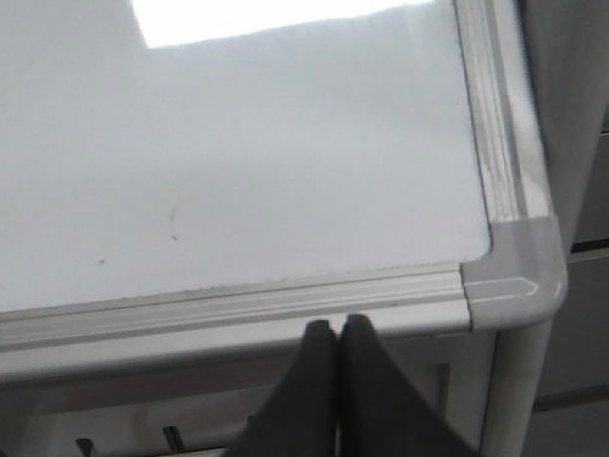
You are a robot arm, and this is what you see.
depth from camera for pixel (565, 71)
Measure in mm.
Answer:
Around 173mm
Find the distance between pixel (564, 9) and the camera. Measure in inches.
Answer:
Around 6.5in
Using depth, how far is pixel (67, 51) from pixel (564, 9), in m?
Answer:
Around 0.154m
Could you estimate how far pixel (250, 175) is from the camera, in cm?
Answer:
Around 19.1cm
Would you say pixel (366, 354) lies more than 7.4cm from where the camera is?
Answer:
Yes
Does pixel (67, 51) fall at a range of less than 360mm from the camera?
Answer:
Yes
